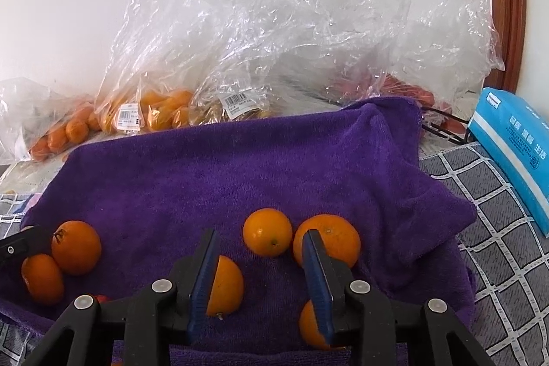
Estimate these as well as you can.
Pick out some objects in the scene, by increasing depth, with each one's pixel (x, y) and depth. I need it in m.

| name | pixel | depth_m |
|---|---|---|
| orange fruit | [309, 331] | 0.108 |
| orange fruit | [226, 296] | 0.130 |
| orange fruit | [341, 241] | 0.142 |
| orange fruit | [76, 246] | 0.154 |
| orange fruit | [266, 232] | 0.156 |
| orange fruit | [40, 151] | 0.319 |
| orange fruit | [180, 118] | 0.319 |
| orange fruit | [57, 139] | 0.336 |
| orange fruit | [76, 130] | 0.349 |
| orange fruit | [83, 112] | 0.367 |
| orange fruit | [93, 123] | 0.369 |

